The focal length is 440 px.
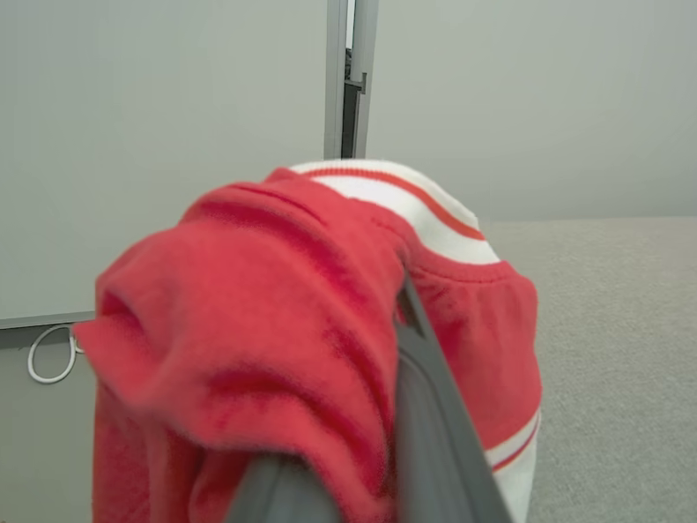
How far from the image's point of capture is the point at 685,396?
0.911ft

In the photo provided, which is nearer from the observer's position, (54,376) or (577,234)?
(577,234)

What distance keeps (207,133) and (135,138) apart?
10.7 centimetres

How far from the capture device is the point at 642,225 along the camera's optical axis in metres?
0.527

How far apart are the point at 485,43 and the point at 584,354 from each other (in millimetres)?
588

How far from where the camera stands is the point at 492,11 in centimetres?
67.8

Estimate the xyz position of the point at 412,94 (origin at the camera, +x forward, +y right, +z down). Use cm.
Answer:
(72.3, 10.9, -28.5)

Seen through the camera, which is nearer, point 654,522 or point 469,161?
point 654,522

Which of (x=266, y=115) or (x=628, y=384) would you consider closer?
(x=628, y=384)

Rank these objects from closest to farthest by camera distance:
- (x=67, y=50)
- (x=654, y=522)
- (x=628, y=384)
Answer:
(x=654, y=522), (x=628, y=384), (x=67, y=50)

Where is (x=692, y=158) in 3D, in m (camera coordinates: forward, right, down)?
(0.917, 0.786, -0.236)

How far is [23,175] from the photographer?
0.663 m

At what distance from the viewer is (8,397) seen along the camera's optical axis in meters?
0.723

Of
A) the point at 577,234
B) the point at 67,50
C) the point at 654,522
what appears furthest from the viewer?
the point at 67,50

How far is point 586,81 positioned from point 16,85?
36.74 inches

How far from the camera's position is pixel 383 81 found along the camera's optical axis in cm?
70.4

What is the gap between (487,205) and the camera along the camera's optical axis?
868 millimetres

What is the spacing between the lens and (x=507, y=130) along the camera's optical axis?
792mm

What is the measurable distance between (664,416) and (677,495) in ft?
0.182

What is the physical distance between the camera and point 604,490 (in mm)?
226

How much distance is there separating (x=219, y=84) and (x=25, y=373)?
1.979 ft

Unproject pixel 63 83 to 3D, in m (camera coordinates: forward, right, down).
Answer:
(0.614, -0.405, -0.253)

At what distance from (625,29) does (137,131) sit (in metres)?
0.861
